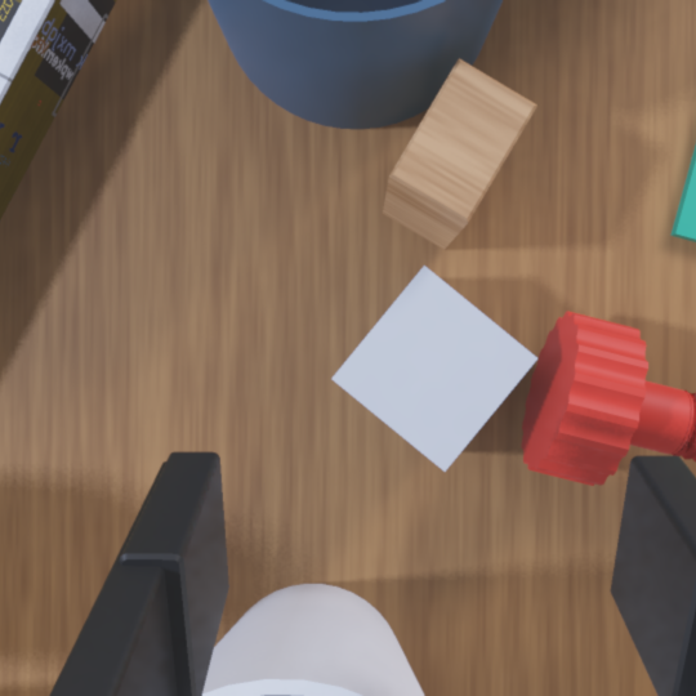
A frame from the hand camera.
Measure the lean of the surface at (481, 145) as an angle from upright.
Approx. 90°
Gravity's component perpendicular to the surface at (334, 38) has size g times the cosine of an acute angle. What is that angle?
Approx. 90°
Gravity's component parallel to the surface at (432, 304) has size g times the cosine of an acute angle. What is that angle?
Approx. 90°
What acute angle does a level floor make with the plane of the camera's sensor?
Approx. 1°
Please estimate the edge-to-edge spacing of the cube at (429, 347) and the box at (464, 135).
Approx. 1.3 centimeters
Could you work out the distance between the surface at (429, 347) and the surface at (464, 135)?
Approx. 5.6 centimeters
